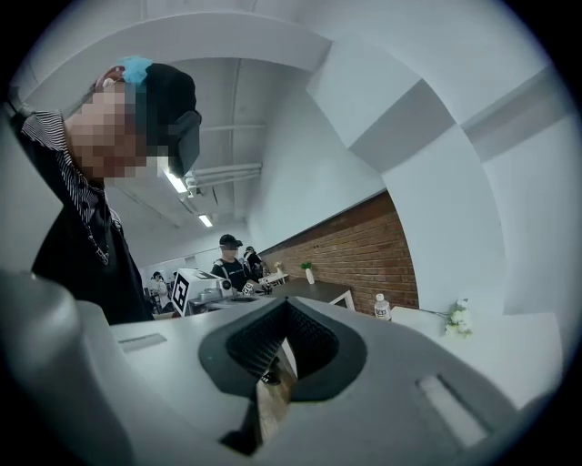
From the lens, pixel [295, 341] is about 8.8 cm away.
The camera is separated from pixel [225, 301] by 19.2 cm.
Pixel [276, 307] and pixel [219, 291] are 16.9 cm apart.
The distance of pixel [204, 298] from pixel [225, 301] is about 3.3 cm.
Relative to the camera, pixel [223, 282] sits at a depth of 22.7 cm.
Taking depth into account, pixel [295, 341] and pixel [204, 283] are 18.4 cm apart.
